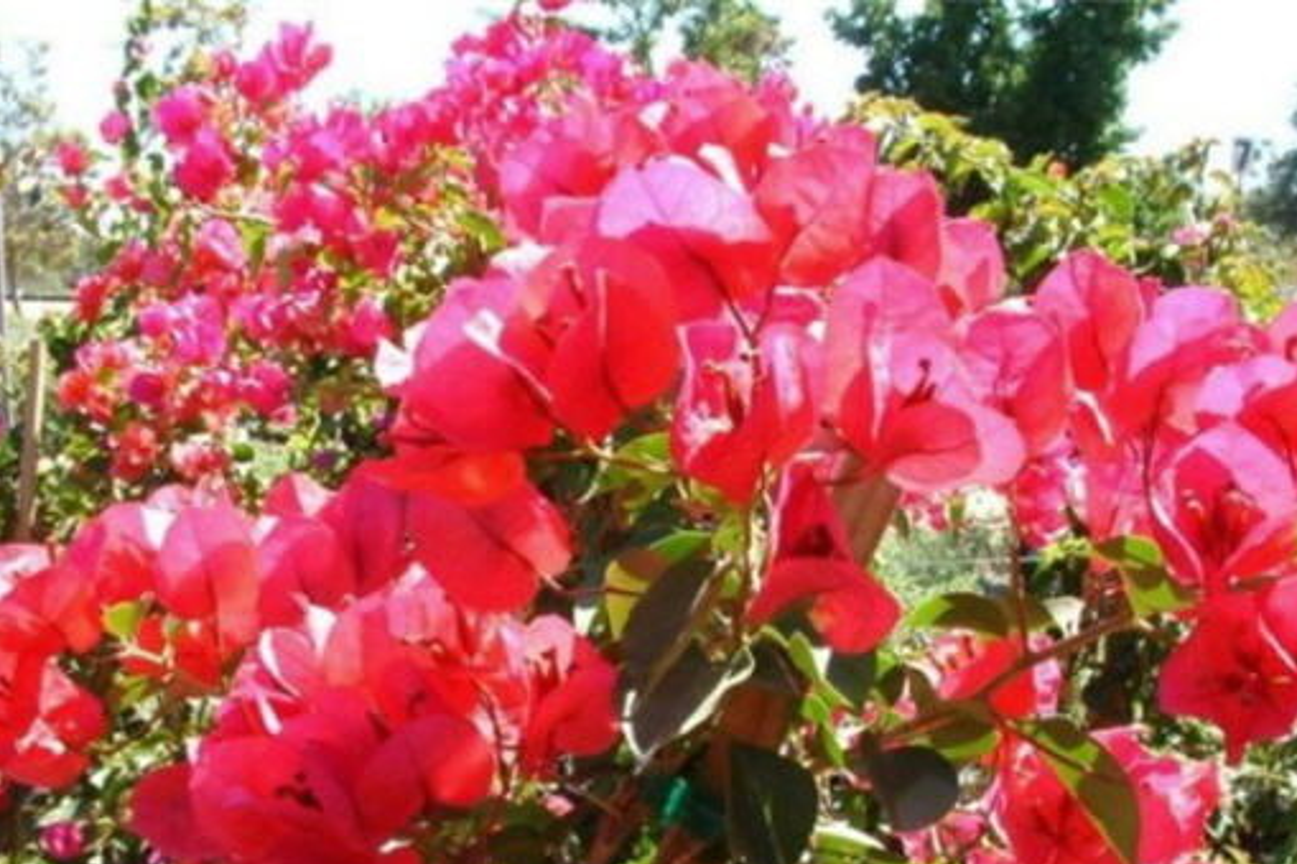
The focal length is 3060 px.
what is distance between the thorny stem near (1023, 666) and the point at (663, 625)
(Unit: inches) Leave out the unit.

4.6

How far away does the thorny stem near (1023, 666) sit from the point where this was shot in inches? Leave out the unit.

37.6

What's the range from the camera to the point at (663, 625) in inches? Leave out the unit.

36.4

